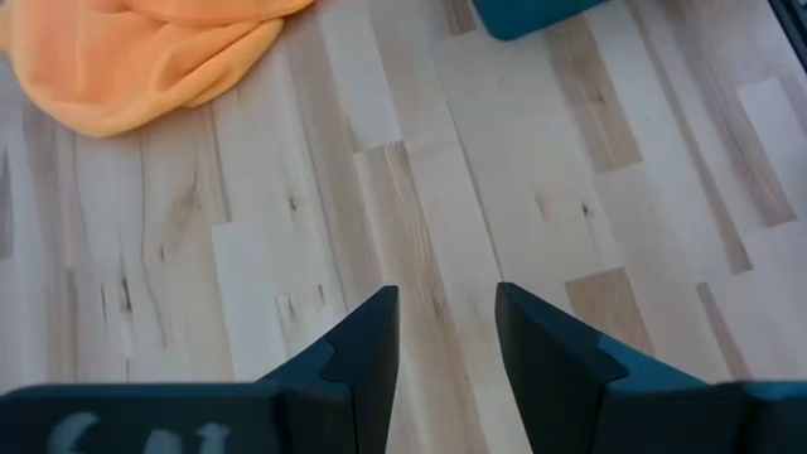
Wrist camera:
Should the TCP slide left or right to align with the orange towel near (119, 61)? Reply in plain English. Horizontally, the orange towel is offset from the gripper to the left.
To aim the TCP right at the orange towel, is that up or down in the image? Reply in plain English. Judging by the wrist camera, the tool tip reaches alignment with the orange towel by moving up.
After going 20 cm forward, am I still short of the orange towel? (Y/N) Y
